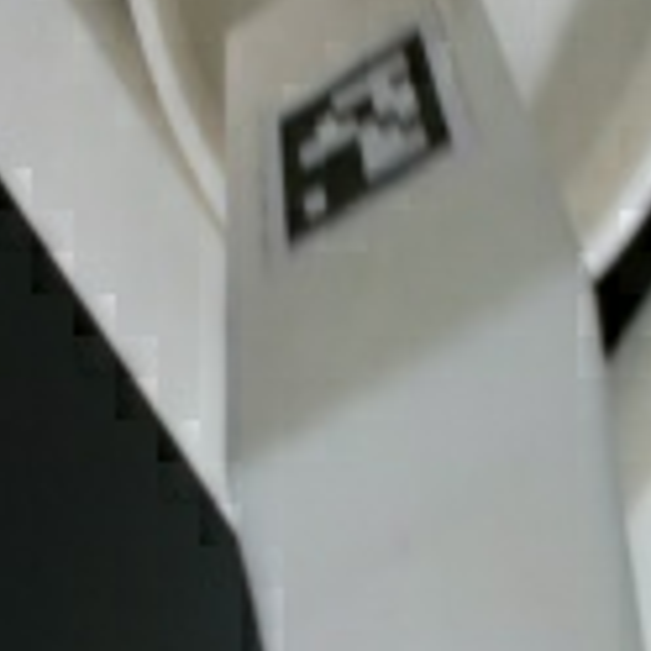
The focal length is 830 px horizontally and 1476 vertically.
lens-to-point at [65, 448] distance:
175 millimetres
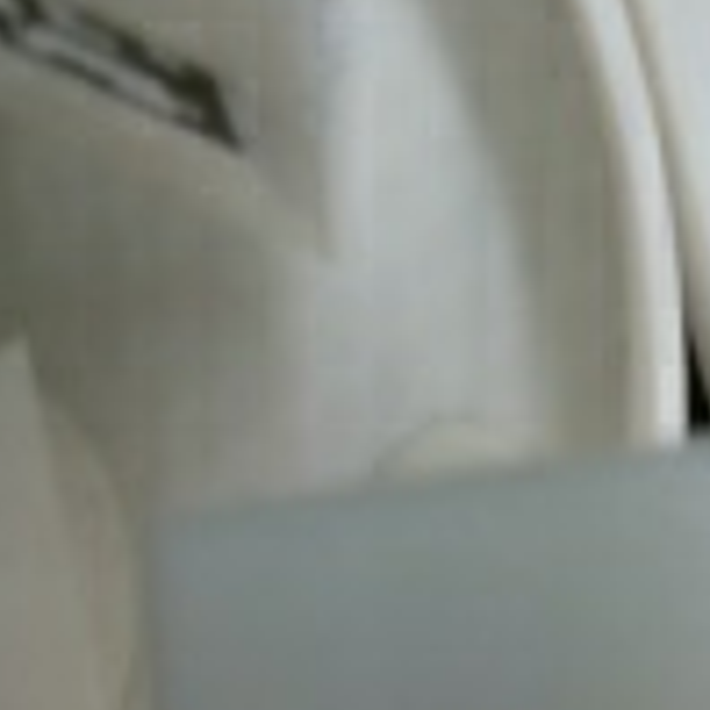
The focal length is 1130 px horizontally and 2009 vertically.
lens-to-point at [670, 268] distance:
116 millimetres
